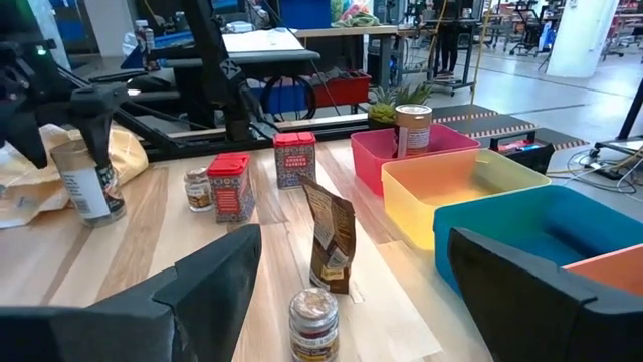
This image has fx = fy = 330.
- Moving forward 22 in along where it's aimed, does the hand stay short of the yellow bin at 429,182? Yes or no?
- no
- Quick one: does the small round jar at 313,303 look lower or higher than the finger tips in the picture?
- lower
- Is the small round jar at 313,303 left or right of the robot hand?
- left
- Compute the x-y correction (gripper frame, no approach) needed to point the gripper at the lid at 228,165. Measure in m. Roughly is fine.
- 0.14 m to the left, 0.07 m down
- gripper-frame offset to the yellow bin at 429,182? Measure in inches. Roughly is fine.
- 6 in to the right, 5 in down, 15 in forward
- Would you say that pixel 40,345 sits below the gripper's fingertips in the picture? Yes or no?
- yes
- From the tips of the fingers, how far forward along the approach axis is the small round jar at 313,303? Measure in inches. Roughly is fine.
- 4 in
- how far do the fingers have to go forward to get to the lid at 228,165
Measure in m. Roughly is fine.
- 0.32 m
